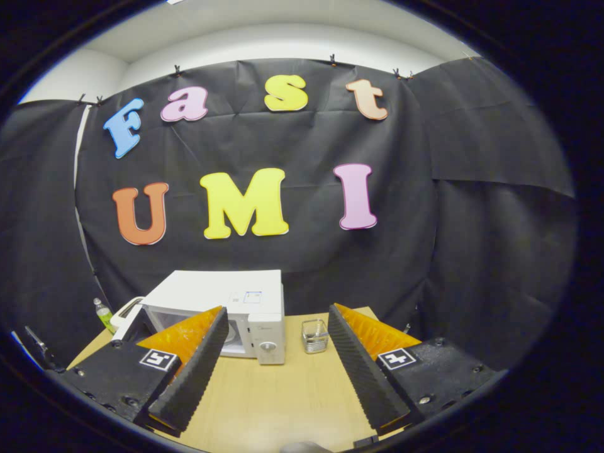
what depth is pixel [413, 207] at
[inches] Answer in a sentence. In camera coordinates, pixel [413, 207] has a depth of 33.1 inches.
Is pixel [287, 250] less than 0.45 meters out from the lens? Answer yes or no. No.
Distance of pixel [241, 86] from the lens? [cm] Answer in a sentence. From the viewpoint of this photo, pixel [241, 86] is 66.3 centimeters away.
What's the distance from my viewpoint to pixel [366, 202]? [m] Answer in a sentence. The depth of pixel [366, 202] is 0.819 meters.
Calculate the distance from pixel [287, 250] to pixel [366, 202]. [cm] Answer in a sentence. From pixel [287, 250] to pixel [366, 202] it is 40.2 centimeters.
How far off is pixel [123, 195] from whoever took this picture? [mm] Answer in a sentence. From where the picture was taken, pixel [123, 195] is about 600 millimeters away.
